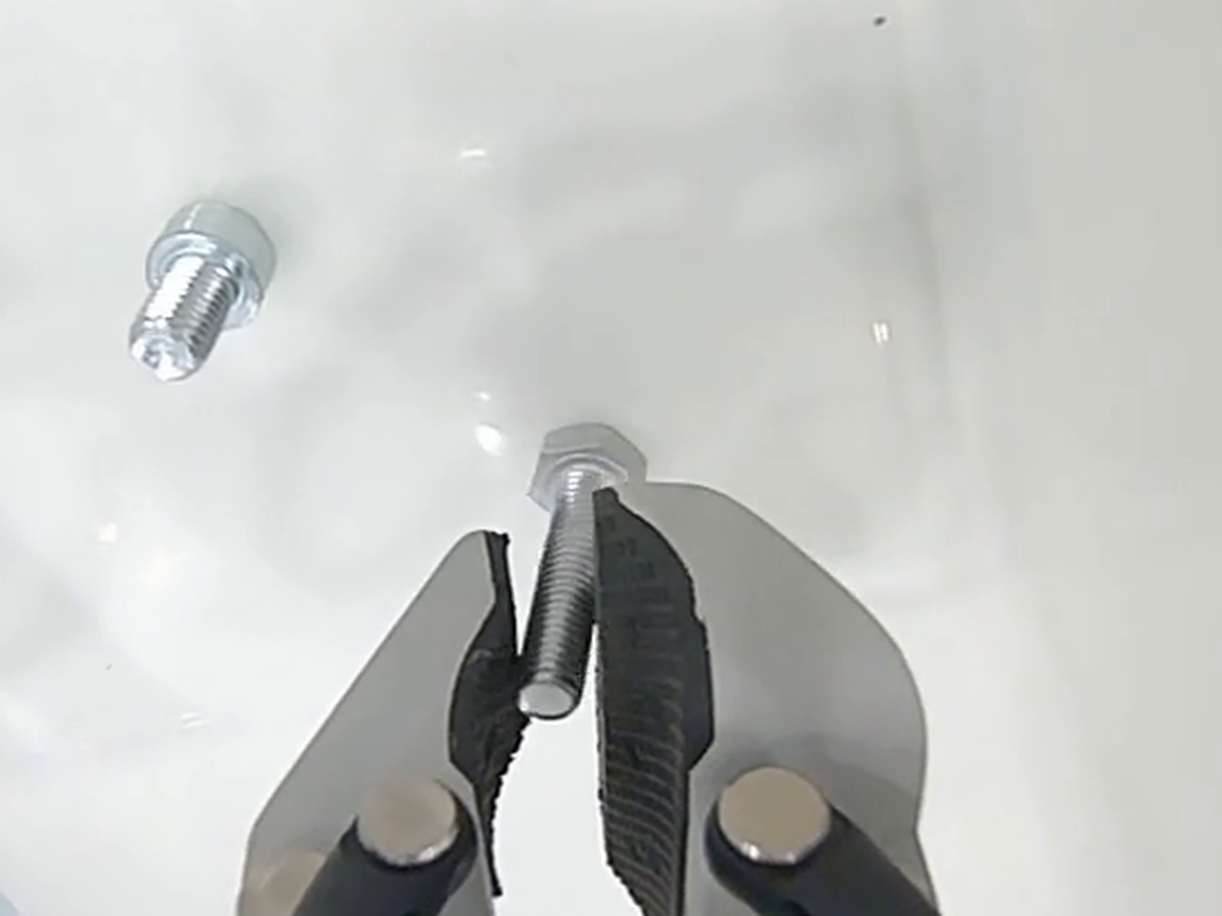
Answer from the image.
Sanity check: how long is the short bolt seen at x=191, y=289 really?
1. 4.1 cm
2. 2.1 cm
2
